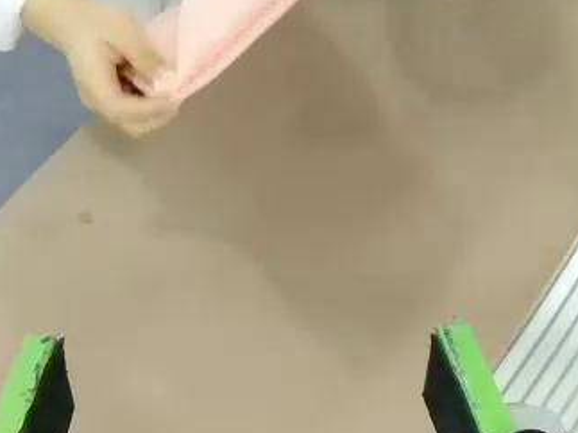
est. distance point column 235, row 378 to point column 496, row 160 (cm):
42.6
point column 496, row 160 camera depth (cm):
81.3
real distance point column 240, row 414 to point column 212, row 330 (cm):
10.4
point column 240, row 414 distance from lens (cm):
71.1
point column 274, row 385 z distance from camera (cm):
72.2
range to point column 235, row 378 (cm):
72.6
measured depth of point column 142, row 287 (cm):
76.2
